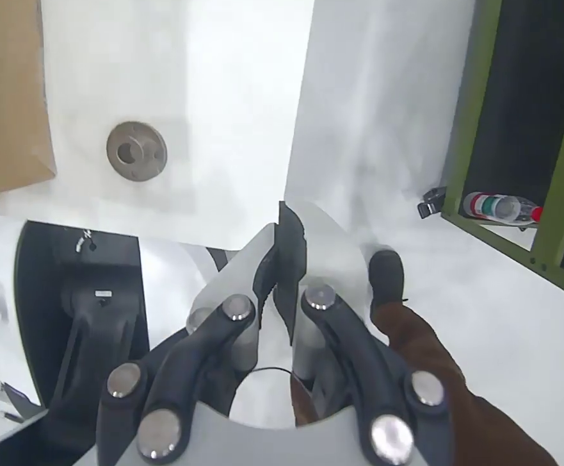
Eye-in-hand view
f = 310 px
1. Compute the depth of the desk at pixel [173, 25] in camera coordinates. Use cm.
About 25.7 cm.
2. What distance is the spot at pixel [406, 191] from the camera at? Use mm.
About 911 mm.
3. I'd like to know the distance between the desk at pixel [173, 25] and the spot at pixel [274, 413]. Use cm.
About 126.0 cm.
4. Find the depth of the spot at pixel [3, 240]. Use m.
About 0.635 m.
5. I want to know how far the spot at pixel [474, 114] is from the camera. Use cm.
About 72.7 cm.
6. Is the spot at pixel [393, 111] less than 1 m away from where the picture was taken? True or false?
True.
